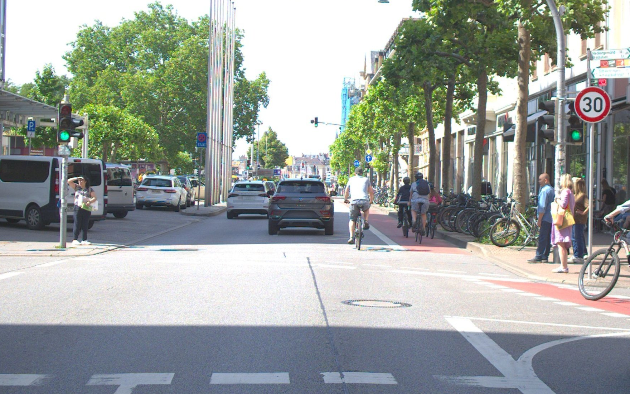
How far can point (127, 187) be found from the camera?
4038cm

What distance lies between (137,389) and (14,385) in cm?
97

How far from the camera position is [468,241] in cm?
3108

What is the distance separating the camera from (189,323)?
41.6 ft

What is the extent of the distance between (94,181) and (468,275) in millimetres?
10323

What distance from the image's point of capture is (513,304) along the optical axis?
1564 cm

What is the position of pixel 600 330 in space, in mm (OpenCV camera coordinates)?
(3077, 1429, 13234)

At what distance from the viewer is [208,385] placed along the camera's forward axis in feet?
29.9

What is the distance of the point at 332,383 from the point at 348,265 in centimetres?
1180

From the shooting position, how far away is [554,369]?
33.6ft

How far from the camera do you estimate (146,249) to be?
2611 centimetres

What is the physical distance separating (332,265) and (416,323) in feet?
25.6

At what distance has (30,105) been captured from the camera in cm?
5429

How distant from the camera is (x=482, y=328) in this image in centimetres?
1296

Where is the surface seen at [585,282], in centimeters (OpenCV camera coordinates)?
(438, 137, 1996)

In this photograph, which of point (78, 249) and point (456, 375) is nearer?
point (456, 375)

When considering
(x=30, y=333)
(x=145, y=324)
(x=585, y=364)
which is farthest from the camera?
(x=145, y=324)

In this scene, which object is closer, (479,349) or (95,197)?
(479,349)

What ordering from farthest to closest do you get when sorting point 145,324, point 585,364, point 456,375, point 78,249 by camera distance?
point 78,249 > point 145,324 > point 585,364 > point 456,375

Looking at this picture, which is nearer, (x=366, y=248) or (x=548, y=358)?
(x=548, y=358)

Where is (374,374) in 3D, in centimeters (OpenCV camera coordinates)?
(47, 139, 968)

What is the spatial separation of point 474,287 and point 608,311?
2940mm

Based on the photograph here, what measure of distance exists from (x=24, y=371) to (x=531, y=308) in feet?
24.2
